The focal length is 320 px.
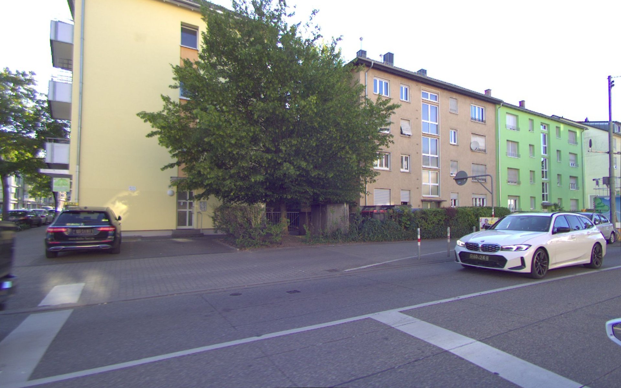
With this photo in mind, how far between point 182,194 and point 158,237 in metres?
3.93

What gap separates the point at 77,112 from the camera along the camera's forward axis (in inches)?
579

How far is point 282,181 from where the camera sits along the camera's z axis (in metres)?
11.7

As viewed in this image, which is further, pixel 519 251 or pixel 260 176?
pixel 260 176

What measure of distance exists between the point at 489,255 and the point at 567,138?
143 feet

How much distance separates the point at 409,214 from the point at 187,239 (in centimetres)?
1023

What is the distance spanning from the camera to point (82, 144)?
1489cm

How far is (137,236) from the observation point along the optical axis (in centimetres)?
1423

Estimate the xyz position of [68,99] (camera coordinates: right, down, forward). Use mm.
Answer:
(-11551, -4408, 15054)

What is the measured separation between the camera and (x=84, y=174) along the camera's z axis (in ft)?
48.9

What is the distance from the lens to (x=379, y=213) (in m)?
15.1

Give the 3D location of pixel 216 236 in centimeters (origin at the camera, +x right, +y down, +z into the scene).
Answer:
(-426, 171, 1414)

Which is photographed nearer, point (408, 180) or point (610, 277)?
point (610, 277)

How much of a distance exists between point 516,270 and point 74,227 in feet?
38.2

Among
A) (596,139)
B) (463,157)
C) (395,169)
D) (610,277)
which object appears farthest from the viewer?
(596,139)

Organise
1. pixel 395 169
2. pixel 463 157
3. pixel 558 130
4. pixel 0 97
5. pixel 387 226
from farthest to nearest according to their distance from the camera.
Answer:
1. pixel 558 130
2. pixel 463 157
3. pixel 395 169
4. pixel 0 97
5. pixel 387 226

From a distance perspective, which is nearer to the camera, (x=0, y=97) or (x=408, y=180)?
(x=0, y=97)

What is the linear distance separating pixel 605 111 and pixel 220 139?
21.2m

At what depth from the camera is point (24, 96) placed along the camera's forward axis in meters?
20.6

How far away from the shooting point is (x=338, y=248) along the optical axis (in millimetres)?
11220

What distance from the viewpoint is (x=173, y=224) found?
55.0ft

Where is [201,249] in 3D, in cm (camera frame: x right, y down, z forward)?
(-373, 171, 1067)

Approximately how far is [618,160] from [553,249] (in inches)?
2279
